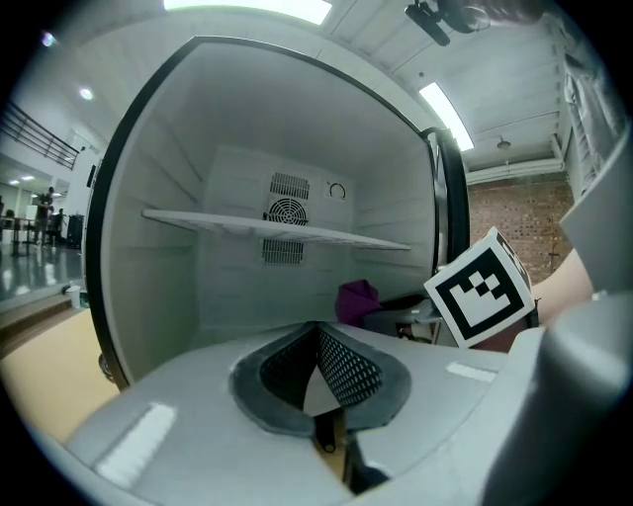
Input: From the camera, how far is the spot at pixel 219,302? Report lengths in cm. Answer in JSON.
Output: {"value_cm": 25.6}
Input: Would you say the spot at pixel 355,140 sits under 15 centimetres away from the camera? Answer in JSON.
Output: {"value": false}
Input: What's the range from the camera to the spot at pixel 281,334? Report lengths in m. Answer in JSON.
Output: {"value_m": 0.086}
